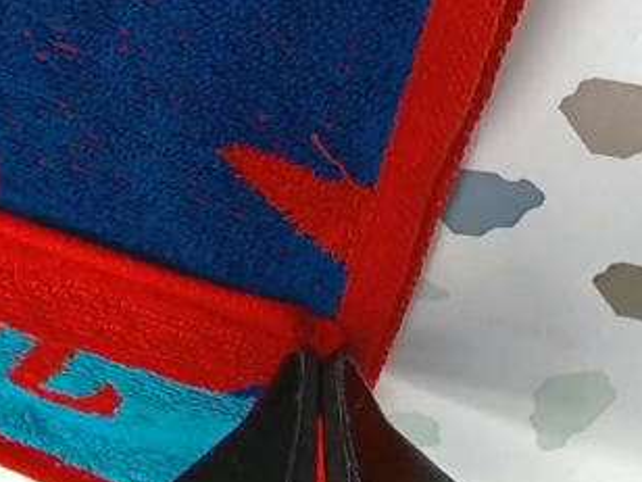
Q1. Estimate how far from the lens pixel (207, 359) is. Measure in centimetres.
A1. 15.8 cm

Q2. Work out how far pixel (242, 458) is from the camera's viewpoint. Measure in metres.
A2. 0.094 m

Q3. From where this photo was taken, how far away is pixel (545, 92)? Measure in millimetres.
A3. 118 mm

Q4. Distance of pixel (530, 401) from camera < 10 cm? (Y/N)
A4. N

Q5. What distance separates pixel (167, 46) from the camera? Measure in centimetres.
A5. 12.8 cm

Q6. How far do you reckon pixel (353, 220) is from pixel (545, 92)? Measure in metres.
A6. 0.036 m

